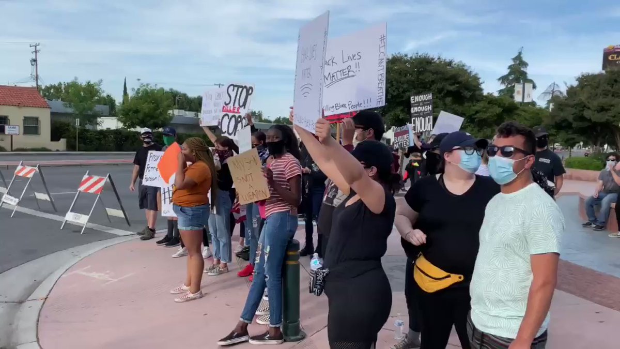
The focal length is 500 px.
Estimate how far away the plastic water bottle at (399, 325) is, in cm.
451.6
